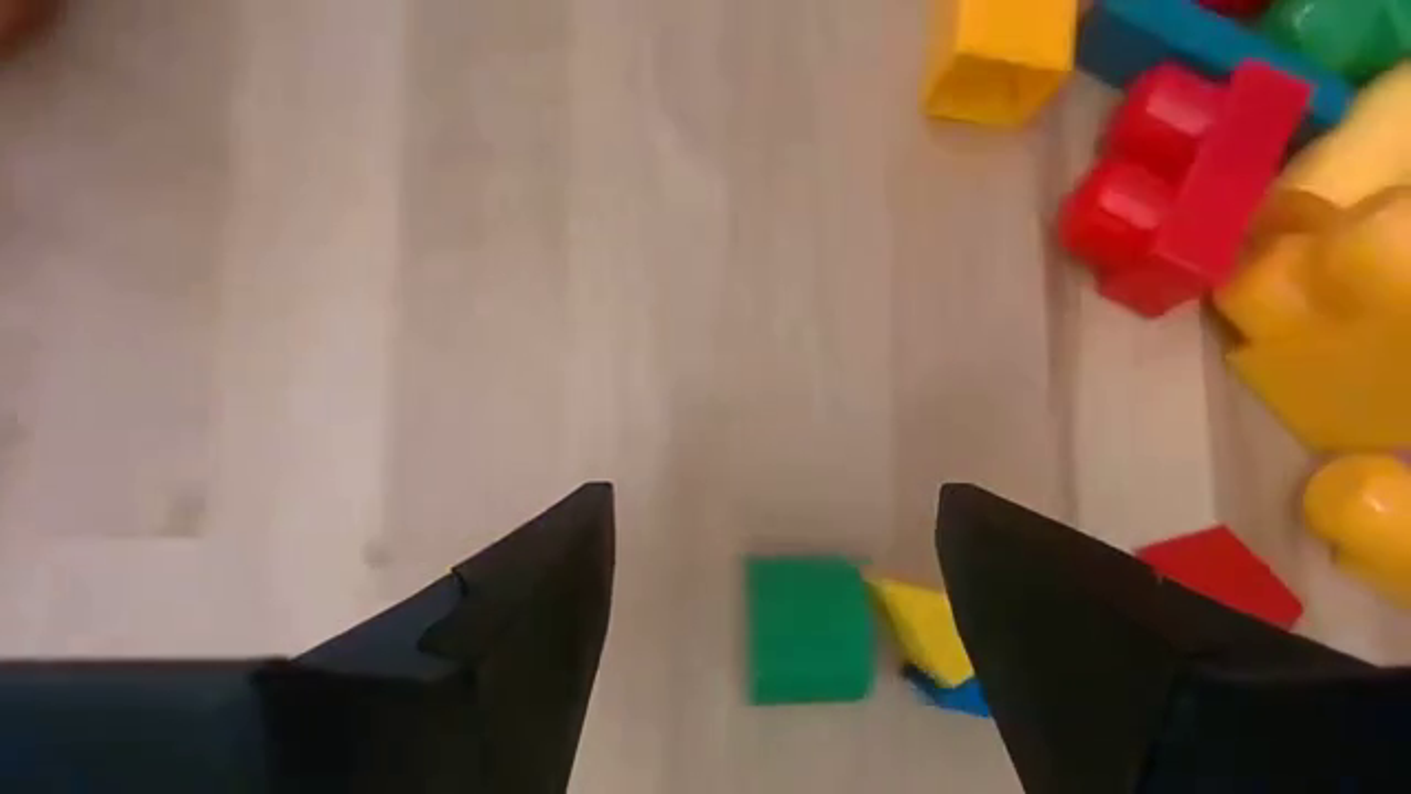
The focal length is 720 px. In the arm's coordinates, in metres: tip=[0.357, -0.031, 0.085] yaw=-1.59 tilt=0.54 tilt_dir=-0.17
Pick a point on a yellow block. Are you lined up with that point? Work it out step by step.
Yellow block: pixel (918, 607)
Spot straight below the gripper: (722, 532)
Gap right in the image ≈ 0.047 m
Gap up in the image ≈ -0.019 m
Image right, in the arm's axes = (cos(yaw), sin(yaw)) = (cos(-1.59), sin(-1.59)) = (-0.019, -1.000)
Image up, in the arm's axes = (-sin(yaw), cos(yaw)) = (1.000, -0.019)
Move = gap right × image right + gap up × image up = 0.047 × (-0.019, -1.000) + (-0.019) × (1.000, -0.019) = (-0.020, -0.047) m
New position = tip + move = (0.357, -0.031) + (-0.020, -0.047) = (0.337, -0.078) m
Distance to move = √((-0.020)² + (-0.047)²) = 0.051 m
Lined up (within 0.02 m)? 0.051 ≥ 0.02, so no
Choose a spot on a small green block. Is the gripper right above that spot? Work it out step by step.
Small green block: pixel (805, 592)
Spot straight below the gripper: (722, 532)
Gap right in the image ≈ 0.020 m
Gap up in the image ≈ -0.016 m
Image right, in the arm's axes = (cos(yaw), sin(yaw)) = (cos(-1.59), sin(-1.59)) = (-0.019, -1.000)
Image up, in the arm's axes = (-sin(yaw), cos(yaw)) = (1.000, -0.019)
Move = gap right × image right + gap up × image up = 0.020 × (-0.019, -1.000) + (-0.016) × (1.000, -0.019) = (-0.016, -0.020) m
New position = tip + move = (0.357, -0.031) + (-0.016, -0.020) = (0.341, -0.051) m
Distance to move = √((-0.016)² + (-0.020)²) = 0.026 m
Lined up (within 0.02 m)? 0.026 ≥ 0.02, so no
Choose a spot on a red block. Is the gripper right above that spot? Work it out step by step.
Red block: pixel (1202, 561)
Spot straight below the gripper: (722, 532)
Gap right in the image ≈ 0.134 m
Gap up in the image ≈ -0.008 m
Image right, in the arm's axes = (cos(yaw), sin(yaw)) = (cos(-1.59), sin(-1.59)) = (-0.019, -1.000)
Image up, in the arm's axes = (-sin(yaw), cos(yaw)) = (1.000, -0.019)
Move = gap right × image right + gap up × image up = 0.134 × (-0.019, -1.000) + (-0.008) × (1.000, -0.019) = (-0.011, -0.134) m
New position = tip + move = (0.357, -0.031) + (-0.011, -0.134) = (0.346, -0.165) m
Distance to move = √((-0.011)² + (-0.134)²) = 0.134 m
Lined up (within 0.02 m)? 0.134 ≥ 0.02, so no
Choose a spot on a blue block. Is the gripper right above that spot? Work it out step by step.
Blue block: pixel (1138, 34)
Spot straight below the gripper: (722, 532)
Gap right in the image ≈ 0.114 m
Gap up in the image ≈ 0.136 m
Image right, in the arm's axes = (cos(yaw), sin(yaw)) = (cos(-1.59), sin(-1.59)) = (-0.019, -1.000)
Image up, in the arm's axes = (-sin(yaw), cos(yaw)) = (1.000, -0.019)
Move = gap right × image right + gap up × image up = 0.114 × (-0.019, -1.000) + 0.136 × (1.000, -0.019) = (0.134, -0.117) m
New position = tip + move = (0.357, -0.031) + (0.134, -0.117) = (0.491, -0.148) m
Distance to move = √(0.134² + (-0.117)²) = 0.178 m
Lined up (within 0.02 m)? 0.178 ≥ 0.02, so no
